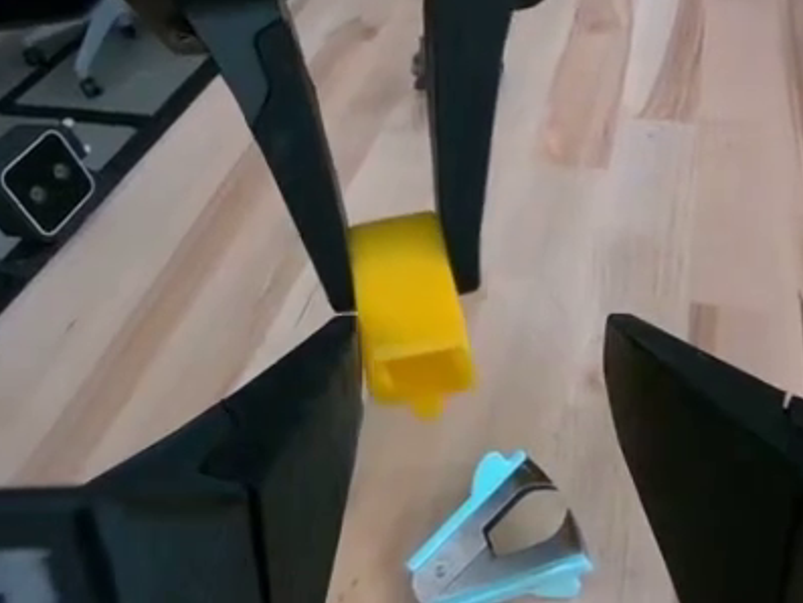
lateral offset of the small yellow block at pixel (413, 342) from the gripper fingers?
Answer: Left: 14 mm
